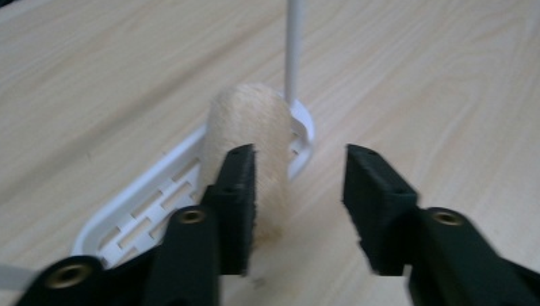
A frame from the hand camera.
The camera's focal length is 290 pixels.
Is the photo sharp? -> No, it looks rather soft and slightly blurry.
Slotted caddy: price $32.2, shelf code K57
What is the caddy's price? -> The caddy's price is $32.2.
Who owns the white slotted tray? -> The photo doesn't show who owns it, so I can't tell.
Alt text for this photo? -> Black gripper fingers reach toward a beige, fuzzy cylinder by a white slotted tray on a pale wood-look surface.
Checking: how far is the surface at column 153, row 35 from my camera right now? -> Close to 25.7 centimeters.
From this vantage point, how far off is the white rack at column 142, row 206? -> The depth is 18.4 centimeters.
Need depth of the surface at column 525, row 107 from the camera. -> 22.1 centimeters, roughly.
